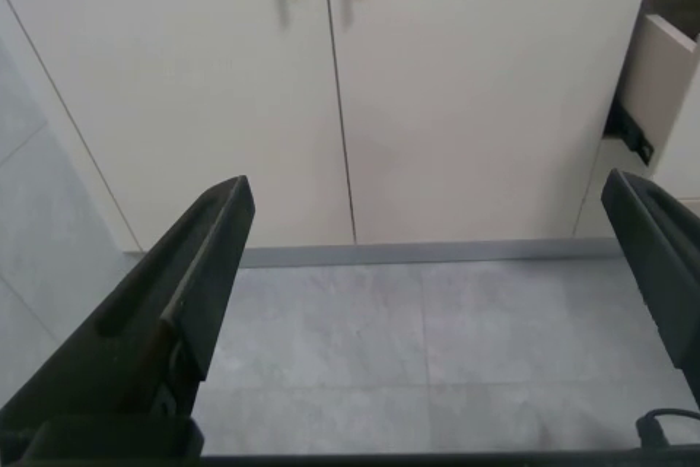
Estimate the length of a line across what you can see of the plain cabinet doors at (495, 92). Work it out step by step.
Physical span ≈ 40.2 cm
Edge pixels: (340, 92), (613, 92)
Span in pixels = 613 - 340 = 273 px
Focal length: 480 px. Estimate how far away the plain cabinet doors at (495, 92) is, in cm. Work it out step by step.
Depth = focal length * physical span / span in pixels = 480 * 40.2 / 273 = 70.7 cm
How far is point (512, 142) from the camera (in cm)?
75.7
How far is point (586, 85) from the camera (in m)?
0.695
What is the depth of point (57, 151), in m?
0.710
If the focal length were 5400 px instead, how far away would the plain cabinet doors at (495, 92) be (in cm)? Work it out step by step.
Depth = focal length * physical span / span in pixels = 5400 * 40.2 / 273 = 795.2 cm
